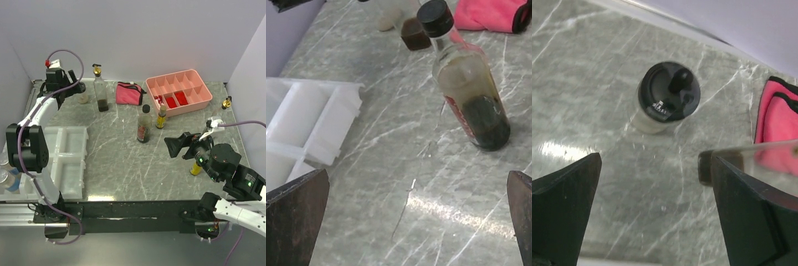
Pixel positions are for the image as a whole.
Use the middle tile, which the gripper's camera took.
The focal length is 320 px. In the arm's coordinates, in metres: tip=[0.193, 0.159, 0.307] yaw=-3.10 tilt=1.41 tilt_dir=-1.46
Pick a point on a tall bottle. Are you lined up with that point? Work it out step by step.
Tall bottle: pixel (472, 85)
Spot straight below the gripper: (522, 264)
Offset right in the picture ≈ -0.005 m
Offset up in the picture ≈ 0.168 m
Picture right, in the arm's axes = (cos(yaw), sin(yaw)) = (cos(-3.10), sin(-3.10)) = (-0.999, -0.042)
Picture up, in the arm's axes = (-sin(yaw), cos(yaw)) = (0.042, -0.999)
Move = offset right × picture right + offset up × picture up = -0.005 × (-0.999, -0.042) + 0.168 × (0.042, -0.999) = (0.012, -0.168) m
New position = tip + move = (0.193, 0.159) + (0.012, -0.168) = (0.205, -0.009) m
Length of the move = √(0.012² + (-0.168)²) = 0.168 m
Lined up (within 0.02 m)? 0.168 ≥ 0.02, so no
